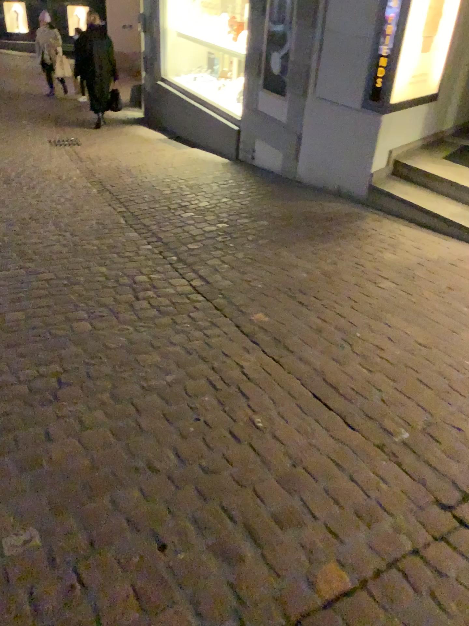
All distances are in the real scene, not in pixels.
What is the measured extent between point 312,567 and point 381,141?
360 cm

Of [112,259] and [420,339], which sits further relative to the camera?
[112,259]

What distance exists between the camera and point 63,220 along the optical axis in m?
3.91

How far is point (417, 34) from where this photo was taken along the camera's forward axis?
3.84 meters

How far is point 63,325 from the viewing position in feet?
8.22

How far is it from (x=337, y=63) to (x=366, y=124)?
584 millimetres

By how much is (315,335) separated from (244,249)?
114 cm

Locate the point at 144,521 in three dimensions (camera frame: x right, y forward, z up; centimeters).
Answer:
(-26, 151, -63)

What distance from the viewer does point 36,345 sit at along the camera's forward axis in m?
2.33

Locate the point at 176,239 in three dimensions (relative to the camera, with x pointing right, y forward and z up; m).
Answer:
(-0.41, 3.66, 0.47)

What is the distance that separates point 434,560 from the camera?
147 cm

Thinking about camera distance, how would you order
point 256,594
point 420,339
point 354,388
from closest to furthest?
point 256,594
point 354,388
point 420,339

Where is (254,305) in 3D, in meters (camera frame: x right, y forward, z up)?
(0.11, 2.80, 0.00)

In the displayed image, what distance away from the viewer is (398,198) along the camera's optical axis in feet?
12.9

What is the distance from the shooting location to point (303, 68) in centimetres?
448

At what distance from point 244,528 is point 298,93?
4.04 metres

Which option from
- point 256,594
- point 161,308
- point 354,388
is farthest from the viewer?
point 161,308

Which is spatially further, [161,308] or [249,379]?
[161,308]

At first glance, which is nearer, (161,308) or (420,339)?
(420,339)

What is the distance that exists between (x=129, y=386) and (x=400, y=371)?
1170 mm

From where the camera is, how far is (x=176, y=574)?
137 cm

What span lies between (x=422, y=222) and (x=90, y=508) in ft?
10.3

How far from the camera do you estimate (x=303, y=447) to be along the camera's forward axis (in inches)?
72.5
